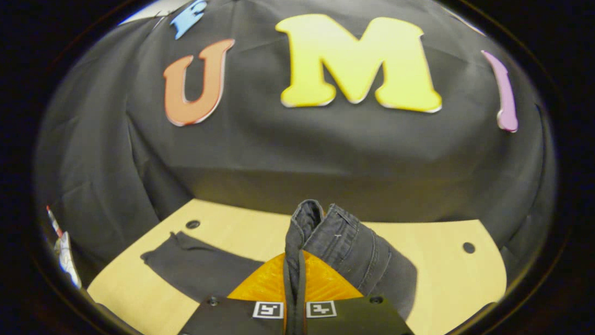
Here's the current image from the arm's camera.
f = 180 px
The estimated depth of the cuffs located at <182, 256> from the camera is 308 mm.
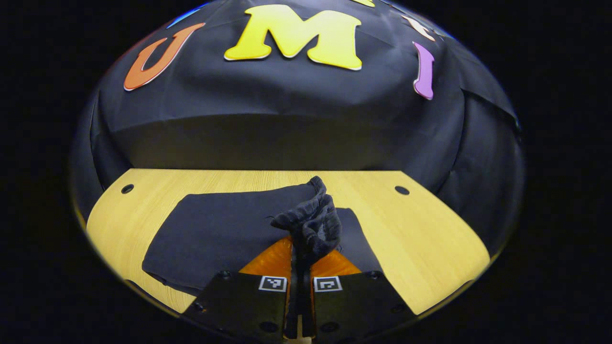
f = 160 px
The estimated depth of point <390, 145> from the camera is 409 mm.
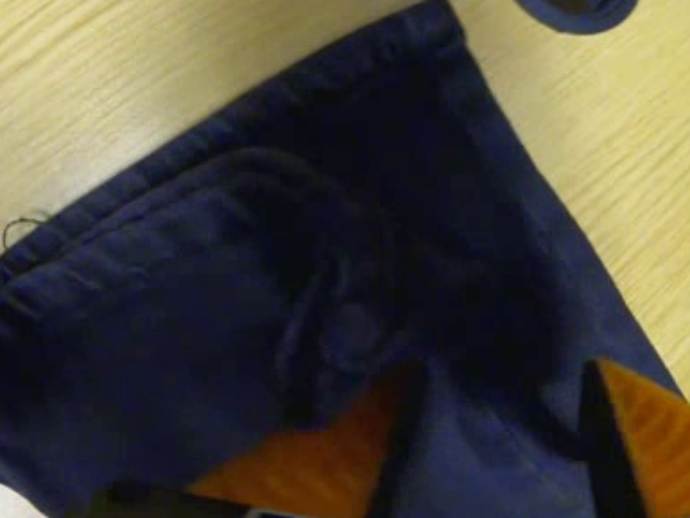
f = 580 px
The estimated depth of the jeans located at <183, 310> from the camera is 189 mm.
